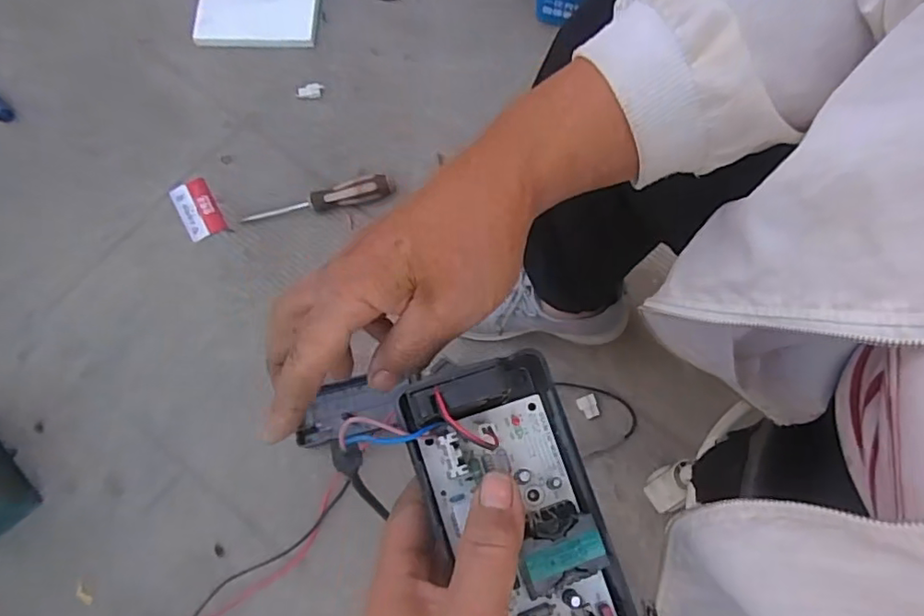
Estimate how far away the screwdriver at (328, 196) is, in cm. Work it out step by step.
Edges: (240, 219), (396, 187)
Physical size parallel to the image plane ~ 21.3 cm
Size in the image = sqrt((396 - 240)**2 + (219 - 187)**2) = 159 px
Focal length ~ 590 px
Depth = focal length * physical size / size in the image = 590 * 21.3 / 159 = 79.0 cm
